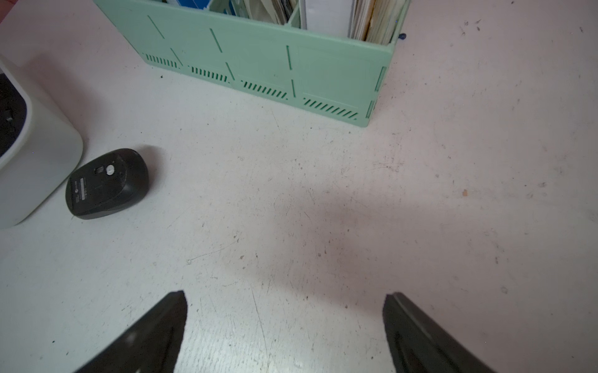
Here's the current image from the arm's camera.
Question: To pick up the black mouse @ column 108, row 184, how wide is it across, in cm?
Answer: 6.0 cm

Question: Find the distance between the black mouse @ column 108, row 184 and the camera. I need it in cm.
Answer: 21.9 cm

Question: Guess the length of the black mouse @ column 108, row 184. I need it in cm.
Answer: 9.3 cm

